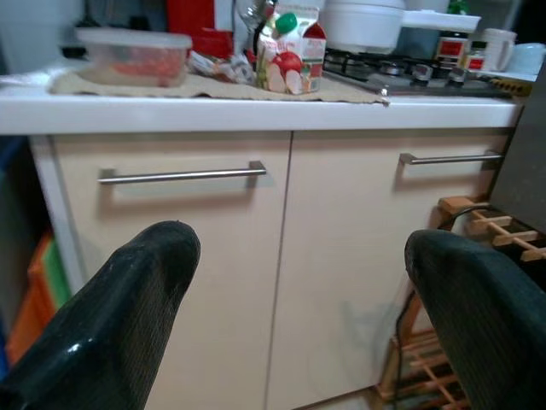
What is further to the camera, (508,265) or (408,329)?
(408,329)

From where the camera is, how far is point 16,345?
1.159ft

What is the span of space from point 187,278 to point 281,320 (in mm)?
555

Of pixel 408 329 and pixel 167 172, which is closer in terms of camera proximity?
pixel 167 172

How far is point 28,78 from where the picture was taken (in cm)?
38.5

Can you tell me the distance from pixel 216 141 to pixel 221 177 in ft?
0.145

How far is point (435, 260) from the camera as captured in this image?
87 millimetres

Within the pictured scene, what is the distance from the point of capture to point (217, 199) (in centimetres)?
45.7

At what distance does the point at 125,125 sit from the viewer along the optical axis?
366mm

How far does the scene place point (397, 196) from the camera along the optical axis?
1.869ft

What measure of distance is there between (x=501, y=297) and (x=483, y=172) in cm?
63.6

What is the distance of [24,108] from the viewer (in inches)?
12.97

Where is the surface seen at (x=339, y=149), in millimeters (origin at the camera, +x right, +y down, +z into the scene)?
(88, -79, 489)

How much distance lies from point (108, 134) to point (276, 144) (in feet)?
0.646

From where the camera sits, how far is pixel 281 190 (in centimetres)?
48.8

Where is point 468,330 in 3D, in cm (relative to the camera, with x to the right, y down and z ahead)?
(4.1, 2.6, 7.3)

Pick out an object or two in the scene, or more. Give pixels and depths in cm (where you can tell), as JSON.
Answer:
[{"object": "counter", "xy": [257, 110], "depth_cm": 41.0}, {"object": "white pot", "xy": [367, 20]}, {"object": "gas hob", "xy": [426, 72], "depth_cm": 57.0}, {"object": "clear plastic box", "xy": [132, 55]}, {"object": "red-and-green carton", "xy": [289, 55], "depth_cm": 43.0}]

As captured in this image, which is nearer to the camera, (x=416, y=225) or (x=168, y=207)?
(x=168, y=207)
